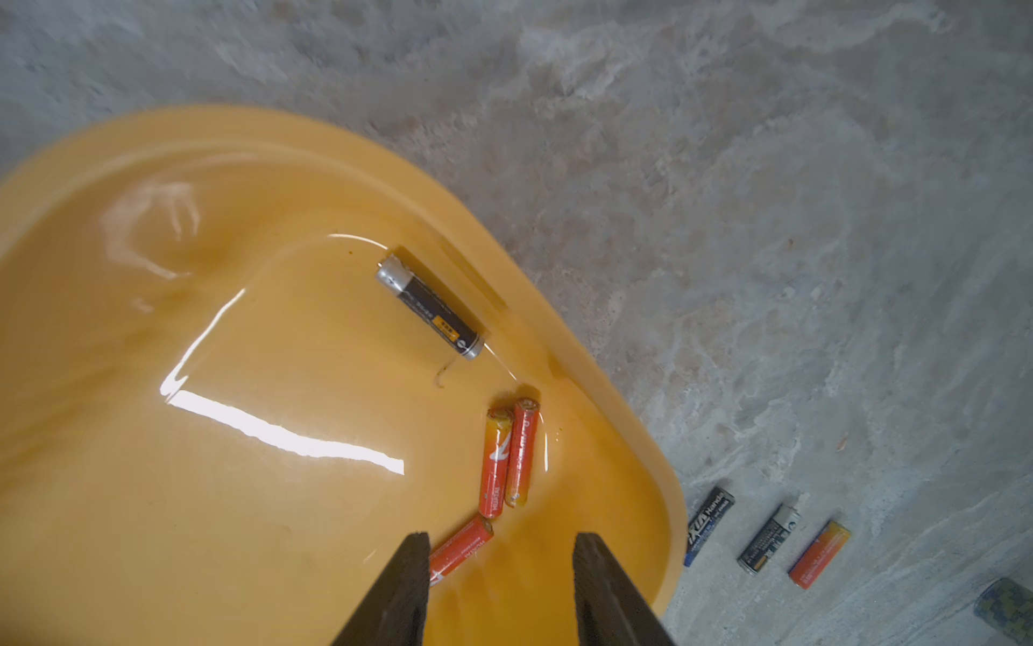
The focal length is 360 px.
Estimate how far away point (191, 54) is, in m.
0.103
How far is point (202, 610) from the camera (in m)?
0.148
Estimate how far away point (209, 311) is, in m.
0.116
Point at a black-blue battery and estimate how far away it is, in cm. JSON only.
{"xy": [719, 501], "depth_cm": 19.0}
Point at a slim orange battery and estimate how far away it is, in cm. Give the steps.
Location: (525, 411)
Opposite edges: (516, 506), (527, 398)
Apparent size = sqrt((527 - 516)^2 + (506 - 398)^2) = 109 px
True size: about 4.4 cm
Depth = focal length * true size / apparent size = 360 * 4.4 / 109 = 14.5 cm
